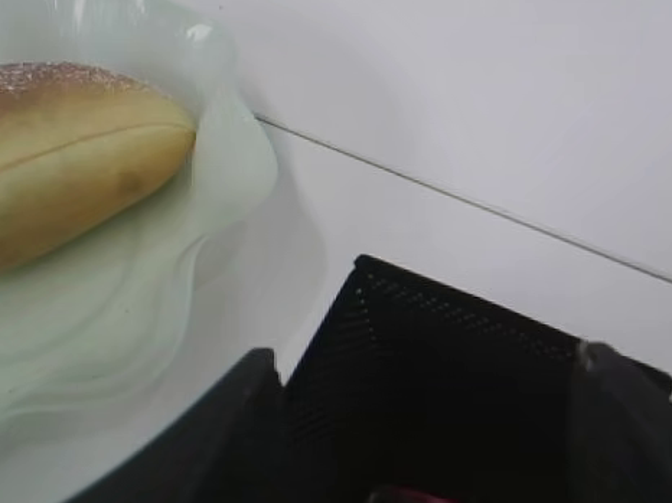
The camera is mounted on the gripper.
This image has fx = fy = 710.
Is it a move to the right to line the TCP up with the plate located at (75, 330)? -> no
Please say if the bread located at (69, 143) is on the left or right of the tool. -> left
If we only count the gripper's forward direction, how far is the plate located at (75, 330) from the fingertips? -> about 13.3 cm
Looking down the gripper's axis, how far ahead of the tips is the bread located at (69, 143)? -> about 14.7 cm
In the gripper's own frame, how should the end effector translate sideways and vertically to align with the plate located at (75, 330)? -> 12.9 cm left, 7.8 cm down
